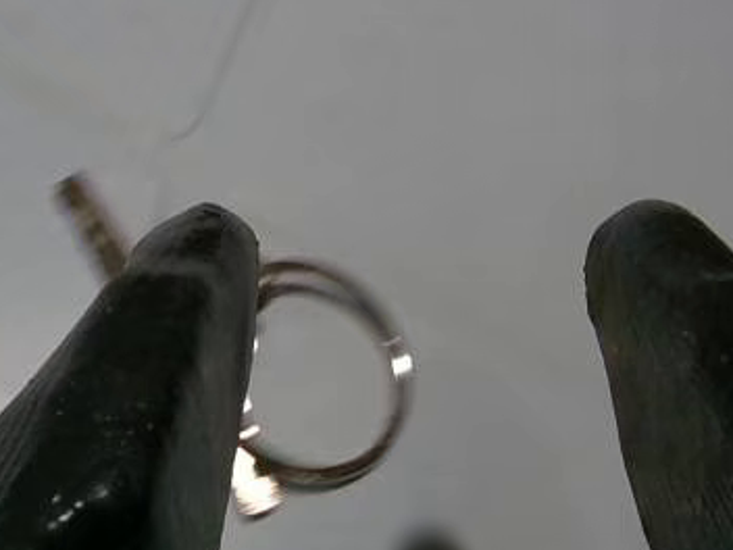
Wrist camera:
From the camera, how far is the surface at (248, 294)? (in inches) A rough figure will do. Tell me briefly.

4 in.

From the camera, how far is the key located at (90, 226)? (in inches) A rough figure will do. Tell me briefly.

6 in.

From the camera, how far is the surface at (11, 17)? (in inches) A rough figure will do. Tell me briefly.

7 in.

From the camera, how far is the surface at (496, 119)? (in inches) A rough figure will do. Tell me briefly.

8 in.

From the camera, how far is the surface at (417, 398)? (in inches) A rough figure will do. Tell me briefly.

6 in.

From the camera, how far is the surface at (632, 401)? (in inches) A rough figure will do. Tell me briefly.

4 in.

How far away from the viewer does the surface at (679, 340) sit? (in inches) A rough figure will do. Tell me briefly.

The depth is 3 in.

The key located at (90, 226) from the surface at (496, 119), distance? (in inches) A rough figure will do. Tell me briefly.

Approximately 4 in.

